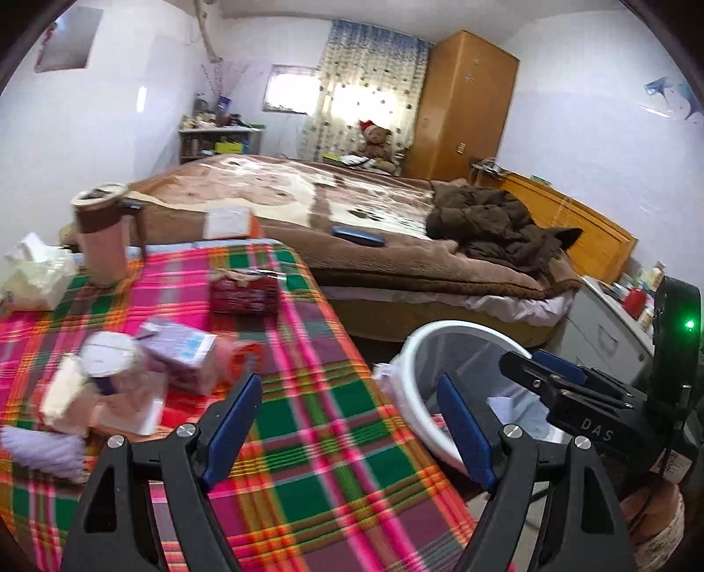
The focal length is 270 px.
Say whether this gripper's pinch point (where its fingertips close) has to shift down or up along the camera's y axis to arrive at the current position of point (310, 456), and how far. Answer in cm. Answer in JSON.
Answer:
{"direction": "down", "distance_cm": 8.5}

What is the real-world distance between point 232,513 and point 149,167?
225.6cm

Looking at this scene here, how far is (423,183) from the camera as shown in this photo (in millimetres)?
1744

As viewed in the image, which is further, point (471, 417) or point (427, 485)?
point (427, 485)

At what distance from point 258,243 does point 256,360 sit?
10.04 inches

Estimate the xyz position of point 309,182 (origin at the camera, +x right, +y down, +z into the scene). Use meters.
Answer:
(-0.187, -0.583, 1.202)

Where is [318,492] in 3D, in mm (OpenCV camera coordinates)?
(-22, 138, 164)

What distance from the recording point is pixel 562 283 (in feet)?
2.341

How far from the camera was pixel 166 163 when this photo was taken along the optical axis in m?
1.671

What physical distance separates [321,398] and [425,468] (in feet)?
0.368

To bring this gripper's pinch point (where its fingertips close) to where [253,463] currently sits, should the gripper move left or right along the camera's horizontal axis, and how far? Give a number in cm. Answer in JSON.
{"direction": "left", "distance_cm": 7.2}

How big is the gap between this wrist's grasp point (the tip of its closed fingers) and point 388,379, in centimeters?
17.2

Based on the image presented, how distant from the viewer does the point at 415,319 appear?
0.692 m

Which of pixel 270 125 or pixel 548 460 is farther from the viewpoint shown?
pixel 270 125

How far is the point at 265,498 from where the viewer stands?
0.151m

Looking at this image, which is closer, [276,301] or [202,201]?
[276,301]

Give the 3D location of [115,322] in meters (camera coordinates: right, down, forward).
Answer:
(-0.275, 0.022, 0.234)

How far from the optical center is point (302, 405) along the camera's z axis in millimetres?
226

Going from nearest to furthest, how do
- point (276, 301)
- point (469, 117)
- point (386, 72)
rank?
point (276, 301)
point (469, 117)
point (386, 72)

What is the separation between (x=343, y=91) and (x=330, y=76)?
205 mm

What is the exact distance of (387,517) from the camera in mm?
154

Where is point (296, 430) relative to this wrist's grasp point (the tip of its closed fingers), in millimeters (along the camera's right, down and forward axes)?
(-42, 69, 74)

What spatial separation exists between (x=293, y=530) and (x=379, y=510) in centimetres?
6.5

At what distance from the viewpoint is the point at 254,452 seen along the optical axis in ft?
0.591

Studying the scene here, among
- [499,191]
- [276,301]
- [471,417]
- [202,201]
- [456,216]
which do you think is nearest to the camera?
[471,417]

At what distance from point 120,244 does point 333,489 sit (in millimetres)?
385

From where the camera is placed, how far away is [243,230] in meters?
0.450
